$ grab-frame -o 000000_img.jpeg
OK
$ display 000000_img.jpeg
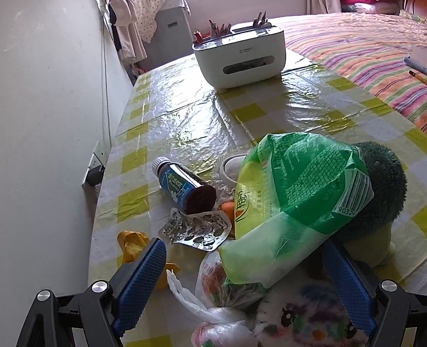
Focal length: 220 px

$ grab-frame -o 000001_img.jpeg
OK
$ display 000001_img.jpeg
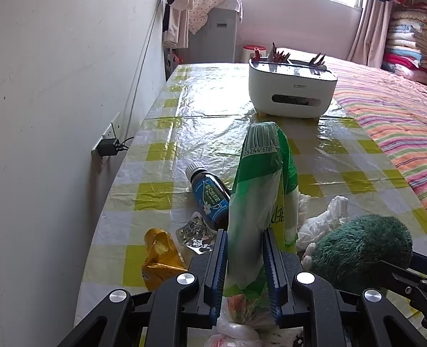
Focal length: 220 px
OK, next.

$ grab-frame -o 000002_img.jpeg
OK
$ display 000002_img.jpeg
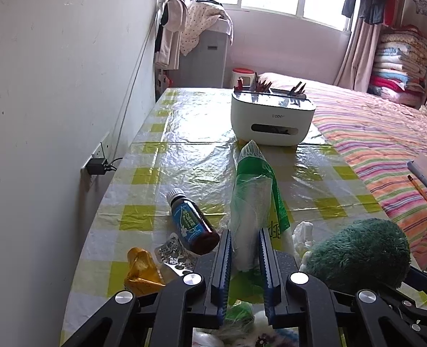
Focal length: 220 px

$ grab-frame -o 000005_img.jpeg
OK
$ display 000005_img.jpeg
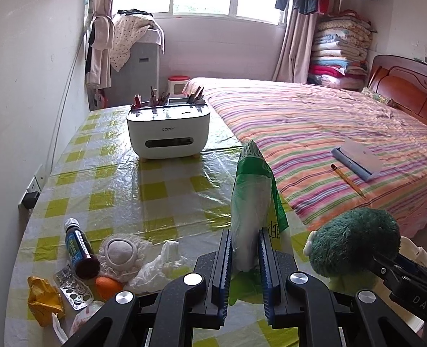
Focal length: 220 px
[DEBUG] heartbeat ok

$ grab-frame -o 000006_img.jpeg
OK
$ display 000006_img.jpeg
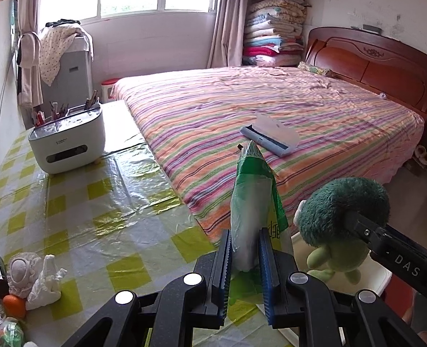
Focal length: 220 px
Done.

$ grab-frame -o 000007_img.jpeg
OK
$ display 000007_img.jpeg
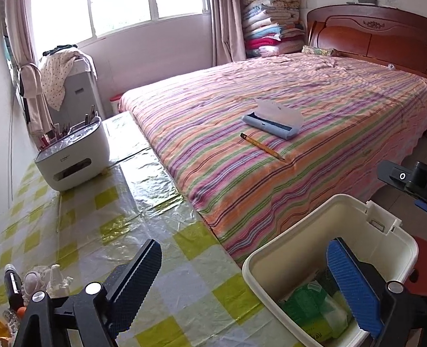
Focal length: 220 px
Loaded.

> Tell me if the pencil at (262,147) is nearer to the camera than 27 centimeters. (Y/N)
N
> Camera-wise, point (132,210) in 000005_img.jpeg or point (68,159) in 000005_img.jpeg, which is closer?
point (132,210) in 000005_img.jpeg
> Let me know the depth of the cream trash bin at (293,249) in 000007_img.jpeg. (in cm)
28.6 centimeters
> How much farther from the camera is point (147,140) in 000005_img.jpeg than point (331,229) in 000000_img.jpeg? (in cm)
40.0 centimeters
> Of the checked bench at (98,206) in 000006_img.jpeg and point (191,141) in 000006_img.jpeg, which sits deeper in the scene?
point (191,141) in 000006_img.jpeg
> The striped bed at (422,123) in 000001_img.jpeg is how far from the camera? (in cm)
54.2 centimeters
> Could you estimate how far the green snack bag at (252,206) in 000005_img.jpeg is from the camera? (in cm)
11.6 centimeters
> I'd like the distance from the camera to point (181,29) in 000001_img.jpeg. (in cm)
140.2 centimeters
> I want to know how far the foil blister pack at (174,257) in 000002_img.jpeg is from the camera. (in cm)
27.8 centimeters
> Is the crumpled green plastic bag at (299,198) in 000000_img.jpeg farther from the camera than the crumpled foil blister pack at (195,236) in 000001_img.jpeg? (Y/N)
N
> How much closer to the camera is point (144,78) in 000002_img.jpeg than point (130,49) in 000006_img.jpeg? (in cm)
94.7 centimeters
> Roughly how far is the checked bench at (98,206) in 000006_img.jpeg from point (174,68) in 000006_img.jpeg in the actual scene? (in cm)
268.1 centimeters
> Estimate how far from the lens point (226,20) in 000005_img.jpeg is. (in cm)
227.5 centimeters
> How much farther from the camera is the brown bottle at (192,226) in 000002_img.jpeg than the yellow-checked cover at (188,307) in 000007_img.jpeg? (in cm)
5.4 centimeters
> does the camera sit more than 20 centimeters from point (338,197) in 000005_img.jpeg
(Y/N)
Y
